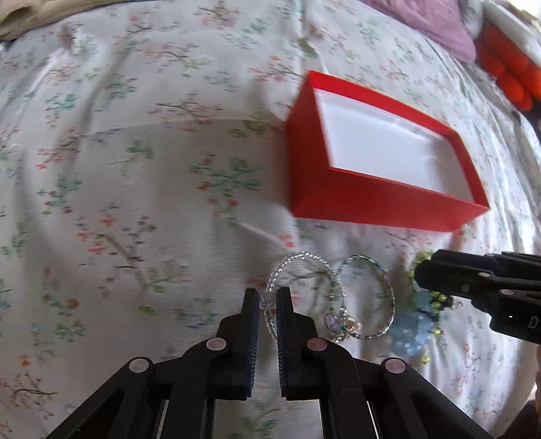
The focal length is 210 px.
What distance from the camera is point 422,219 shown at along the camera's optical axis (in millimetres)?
176

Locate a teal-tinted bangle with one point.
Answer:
[388, 304]

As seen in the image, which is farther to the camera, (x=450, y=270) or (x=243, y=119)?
(x=243, y=119)

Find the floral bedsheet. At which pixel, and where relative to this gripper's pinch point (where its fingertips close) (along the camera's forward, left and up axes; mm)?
(135, 168), offset (23, 96, 76)

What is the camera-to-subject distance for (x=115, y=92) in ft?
0.575

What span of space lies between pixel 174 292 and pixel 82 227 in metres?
0.081

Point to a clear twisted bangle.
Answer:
[306,260]

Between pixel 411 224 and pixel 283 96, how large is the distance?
0.529 ft

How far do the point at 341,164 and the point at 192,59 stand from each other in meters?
0.185

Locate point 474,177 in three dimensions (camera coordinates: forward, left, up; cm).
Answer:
(17.8, -19.9, 4.9)

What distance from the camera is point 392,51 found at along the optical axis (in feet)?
0.967

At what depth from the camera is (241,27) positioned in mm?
245

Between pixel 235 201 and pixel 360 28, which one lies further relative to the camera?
pixel 360 28

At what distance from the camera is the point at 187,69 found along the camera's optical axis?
193 mm

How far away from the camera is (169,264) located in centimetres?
13.7

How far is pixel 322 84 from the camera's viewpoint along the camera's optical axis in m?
0.162

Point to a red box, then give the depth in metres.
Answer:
[368,202], 0.150 metres

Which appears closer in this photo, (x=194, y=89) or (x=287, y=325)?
(x=287, y=325)

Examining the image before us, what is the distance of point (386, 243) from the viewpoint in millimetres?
181

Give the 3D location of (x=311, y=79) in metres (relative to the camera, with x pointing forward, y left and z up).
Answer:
(0.149, -0.028, 0.103)

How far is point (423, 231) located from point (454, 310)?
87 millimetres

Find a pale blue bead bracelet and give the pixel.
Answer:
[410,334]
